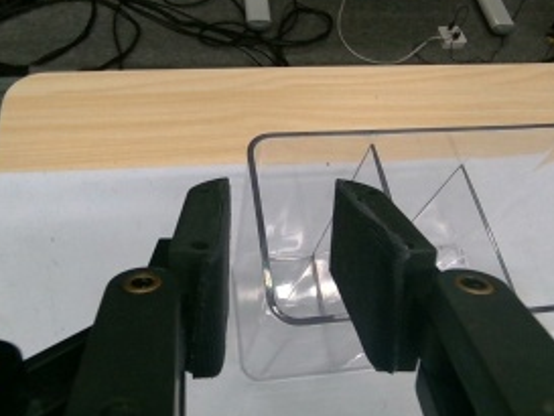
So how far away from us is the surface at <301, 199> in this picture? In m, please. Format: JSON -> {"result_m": 0.176}
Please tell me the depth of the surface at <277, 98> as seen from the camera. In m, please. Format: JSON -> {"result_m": 0.312}
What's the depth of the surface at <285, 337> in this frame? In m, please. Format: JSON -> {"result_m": 0.124}
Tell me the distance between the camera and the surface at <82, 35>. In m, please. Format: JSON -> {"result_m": 1.149}
